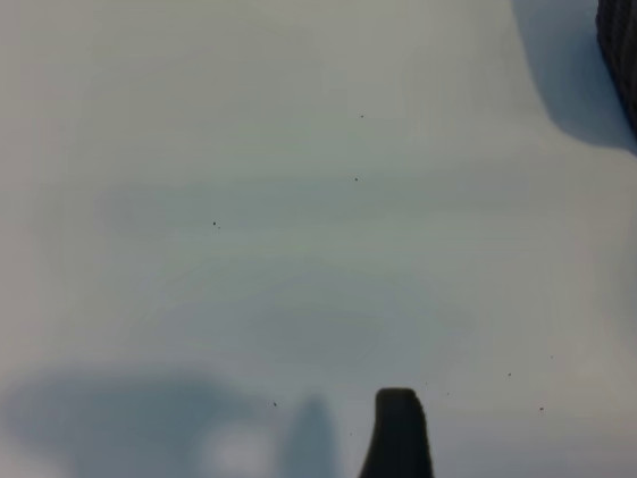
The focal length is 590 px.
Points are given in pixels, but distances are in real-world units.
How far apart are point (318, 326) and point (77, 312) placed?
4.51 inches

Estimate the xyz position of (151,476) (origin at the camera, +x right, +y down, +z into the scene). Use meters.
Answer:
(-0.070, 0.100, 0.249)

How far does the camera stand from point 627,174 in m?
0.320

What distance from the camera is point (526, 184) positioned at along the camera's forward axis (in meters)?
0.315

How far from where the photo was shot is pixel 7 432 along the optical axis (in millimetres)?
257

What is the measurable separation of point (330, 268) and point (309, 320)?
0.029m

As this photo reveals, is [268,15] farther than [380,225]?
Yes

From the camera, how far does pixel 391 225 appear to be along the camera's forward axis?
30.2cm

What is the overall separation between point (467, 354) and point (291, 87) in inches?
7.11

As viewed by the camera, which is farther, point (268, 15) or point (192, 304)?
point (268, 15)

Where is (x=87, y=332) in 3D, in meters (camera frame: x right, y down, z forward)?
(-0.108, 0.044, 0.277)

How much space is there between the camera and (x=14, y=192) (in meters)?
0.310

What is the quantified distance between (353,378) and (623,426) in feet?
0.391

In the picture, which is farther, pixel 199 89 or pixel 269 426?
pixel 199 89

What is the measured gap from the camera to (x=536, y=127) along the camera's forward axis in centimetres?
33.3

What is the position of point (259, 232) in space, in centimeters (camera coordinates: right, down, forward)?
(-3.0, -0.4, 30.1)

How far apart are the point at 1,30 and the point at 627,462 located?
0.411 m

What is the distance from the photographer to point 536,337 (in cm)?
27.7

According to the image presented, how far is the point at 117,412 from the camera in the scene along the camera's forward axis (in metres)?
0.261

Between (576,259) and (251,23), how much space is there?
23.7 centimetres

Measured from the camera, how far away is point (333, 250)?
0.296 m
